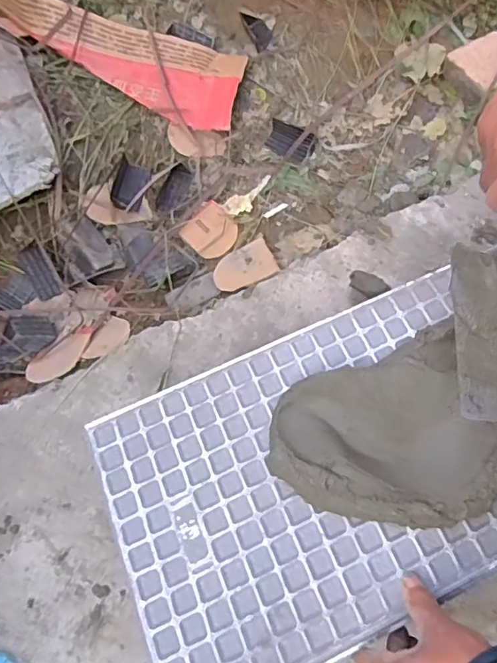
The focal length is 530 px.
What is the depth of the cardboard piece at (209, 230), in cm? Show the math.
Opposite edges: (229, 215), (194, 251)
Physical size ≈ 8.3 cm
Size in pixels = √((229 − 194)² + (251 − 215)²) = 50 px
Distance from the camera = focal length × physical size / size in pixels = 530 × 8.3 / 50 = 88.0 cm
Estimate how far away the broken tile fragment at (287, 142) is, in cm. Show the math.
Opposite edges: (269, 135), (314, 151)
Physical size ≈ 8.3 cm
Size in pixels = √((314 − 269)² + (151 − 135)²) = 48 px
Distance from the camera = focal length × physical size / size in pixels = 530 × 8.3 / 48 = 91.6 cm
